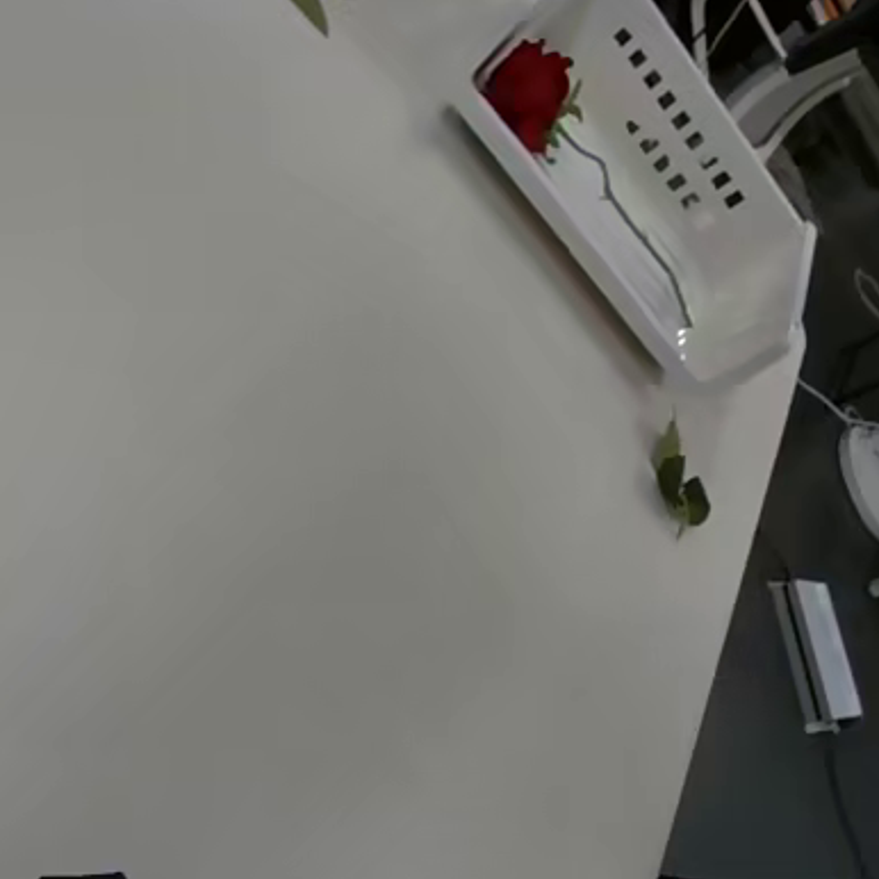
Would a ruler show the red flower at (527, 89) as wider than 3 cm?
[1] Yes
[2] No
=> 1
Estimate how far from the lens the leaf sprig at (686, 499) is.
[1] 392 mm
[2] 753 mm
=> 2
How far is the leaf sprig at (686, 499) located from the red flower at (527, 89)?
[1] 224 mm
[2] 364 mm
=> 2
